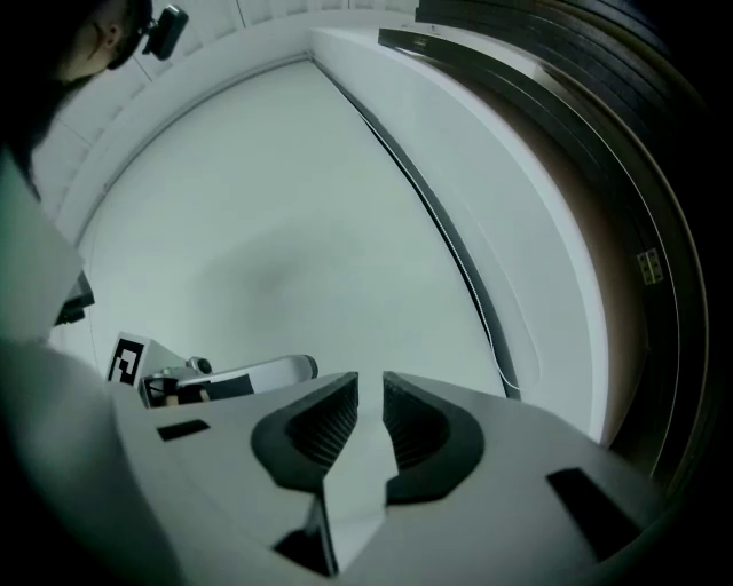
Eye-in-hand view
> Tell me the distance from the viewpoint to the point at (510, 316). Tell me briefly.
Along the camera's viewing axis, the point at (510, 316) is 36.8 cm out.
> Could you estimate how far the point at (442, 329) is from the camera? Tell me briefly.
Along the camera's viewing axis, the point at (442, 329) is 43.5 cm out.
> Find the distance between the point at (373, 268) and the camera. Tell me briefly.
In camera coordinates, the point at (373, 268) has a depth of 43.8 cm.
